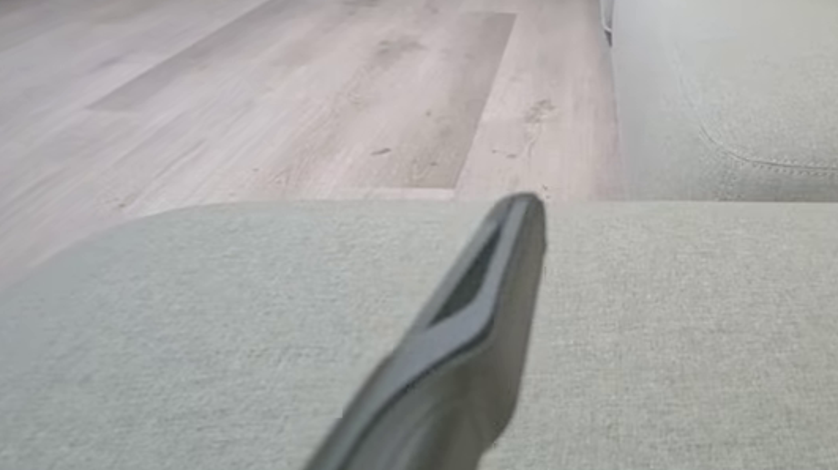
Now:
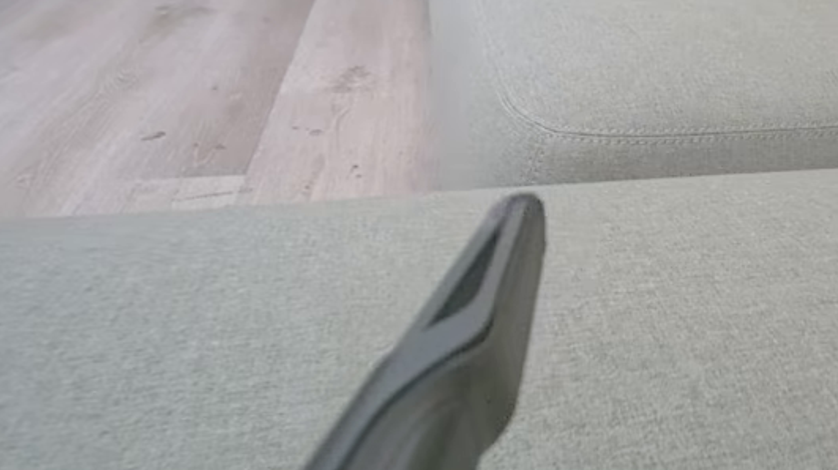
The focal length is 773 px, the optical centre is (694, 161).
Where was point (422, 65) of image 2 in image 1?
[600, 101]
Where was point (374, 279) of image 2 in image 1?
[636, 257]
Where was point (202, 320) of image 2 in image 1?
hidden
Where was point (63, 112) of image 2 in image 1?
[308, 128]
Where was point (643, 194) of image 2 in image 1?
[833, 212]
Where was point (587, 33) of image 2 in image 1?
[772, 78]
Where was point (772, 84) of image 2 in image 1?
out of view
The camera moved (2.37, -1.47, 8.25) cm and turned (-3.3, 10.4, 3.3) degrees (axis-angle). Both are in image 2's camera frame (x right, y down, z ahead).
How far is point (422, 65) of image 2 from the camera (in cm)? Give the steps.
In image 1: (600, 101)
Lens distortion: small
Without the rotation = (600, 101) rotated by (3.3, -10.4, -3.3) degrees = (447, 62)
Shift in x = 447 - 422 = 25 px
Pixels from centre = 447 - 694 = -247 px
Depth = (focal length * move right - pixels from centre * move ahead) / shift = (773 * 2.37 - (-247) * 8.25) / 25 = (1832.01 - (-2037.75)) / 25 = 3869.76 / 25 = 154.8 cm
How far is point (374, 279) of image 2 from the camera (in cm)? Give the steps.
In image 1: (636, 257)
Lens distortion: small
Without the rotation = (636, 257) rotated by (3.3, -10.4, -3.3) degrees = (497, 222)
Shift in x = 497 - 374 = 123 px
Pixels from centre = 497 - 694 = -197 px
Depth = (focal length * move right - pixels from centre * move ahead) / shift = (773 * 2.37 - (-197) * 8.25) / 123 = (1832.01 - (-1625.25)) / 123 = 3457.26 / 123 = 28.1 cm
